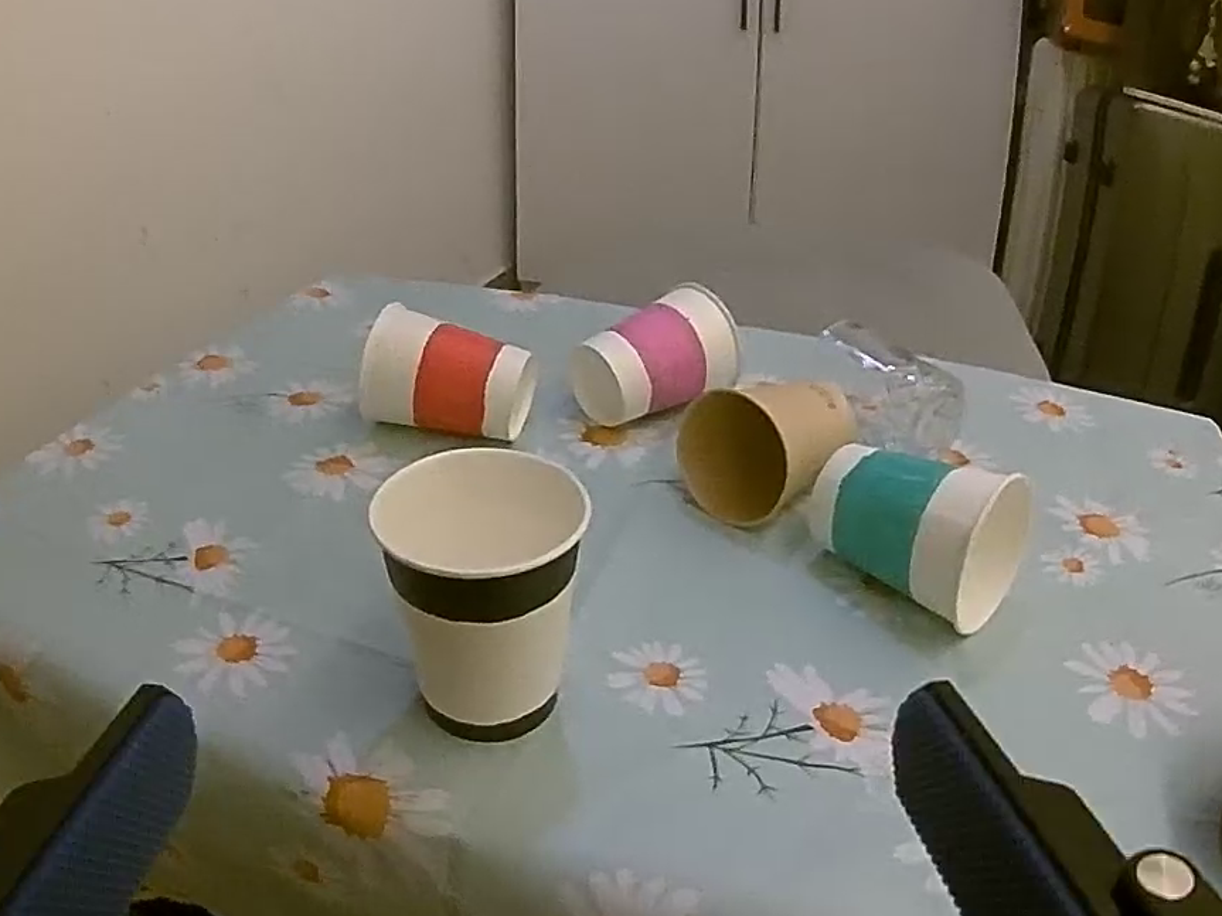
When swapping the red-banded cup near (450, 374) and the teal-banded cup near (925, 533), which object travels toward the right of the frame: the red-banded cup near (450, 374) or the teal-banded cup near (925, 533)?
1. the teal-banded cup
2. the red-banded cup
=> 2.
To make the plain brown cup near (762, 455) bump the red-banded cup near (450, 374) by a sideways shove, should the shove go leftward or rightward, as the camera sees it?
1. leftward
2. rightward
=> 1.
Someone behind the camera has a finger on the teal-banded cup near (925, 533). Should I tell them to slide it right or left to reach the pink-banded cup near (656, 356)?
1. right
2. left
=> 2.
